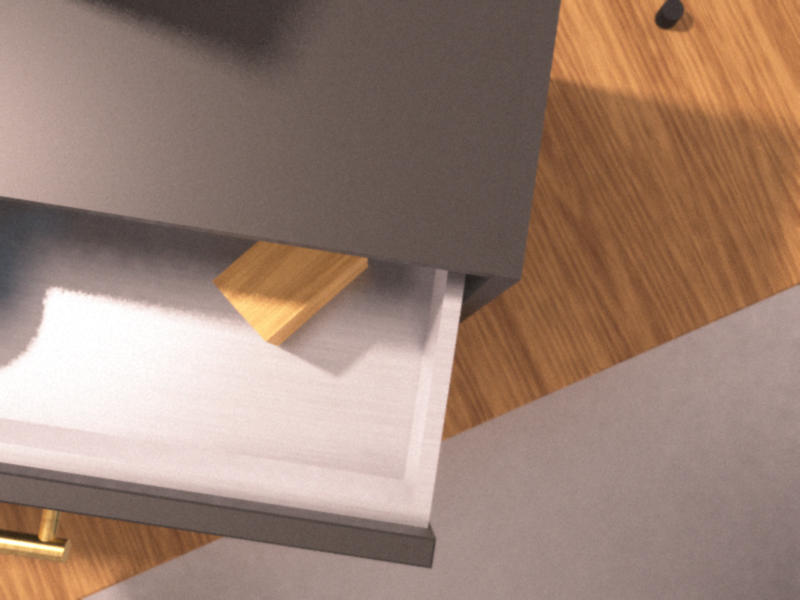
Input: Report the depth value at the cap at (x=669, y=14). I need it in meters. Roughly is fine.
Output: about 0.69 m
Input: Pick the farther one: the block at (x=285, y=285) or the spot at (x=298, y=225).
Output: the block at (x=285, y=285)
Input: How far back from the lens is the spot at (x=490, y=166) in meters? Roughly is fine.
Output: about 0.37 m
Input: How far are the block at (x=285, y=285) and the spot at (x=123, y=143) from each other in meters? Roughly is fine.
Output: about 0.12 m
